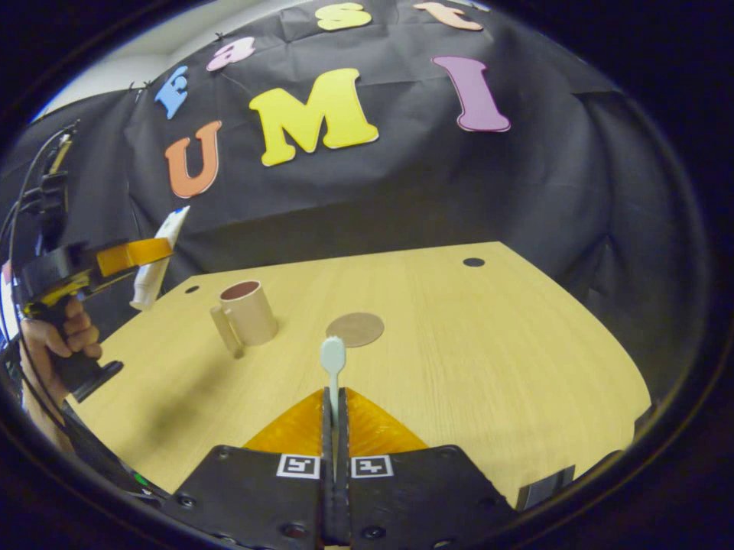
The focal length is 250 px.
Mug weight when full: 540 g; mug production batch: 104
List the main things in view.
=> A table, a mug, a round coaster, a toothbrush, a white tube, two grippers, a hand, a black cloth backdrop and colourful letters.
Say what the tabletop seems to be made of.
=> Light wood
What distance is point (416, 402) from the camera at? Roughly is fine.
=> approximately 24cm
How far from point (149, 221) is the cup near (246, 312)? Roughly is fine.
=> approximately 97cm
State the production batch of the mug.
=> 104
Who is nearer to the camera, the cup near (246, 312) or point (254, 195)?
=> the cup near (246, 312)
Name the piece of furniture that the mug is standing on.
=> The table
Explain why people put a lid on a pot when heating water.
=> A lid keeps the heat in, so the water boils sooner.
